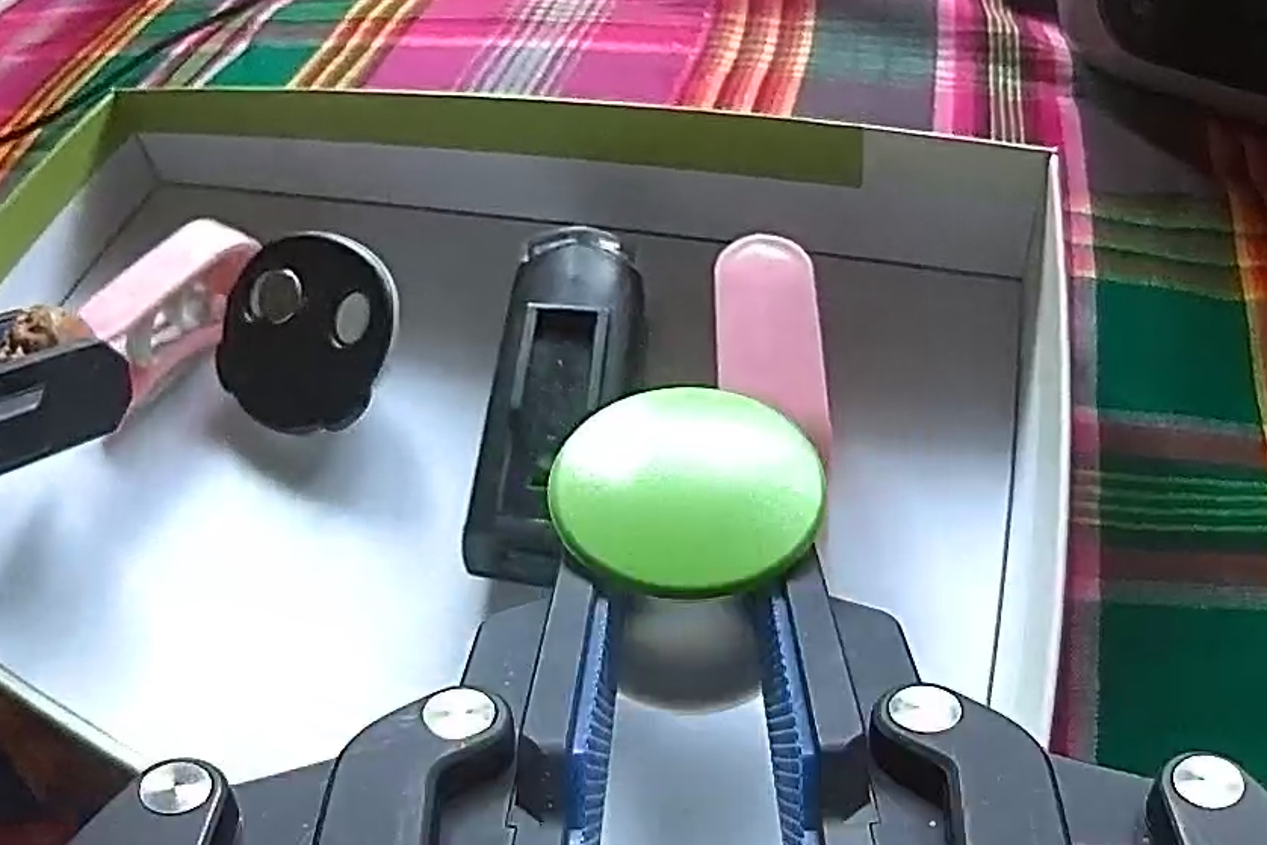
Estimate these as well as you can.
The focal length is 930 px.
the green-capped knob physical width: 3.3 centimeters
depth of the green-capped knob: 10.9 centimeters
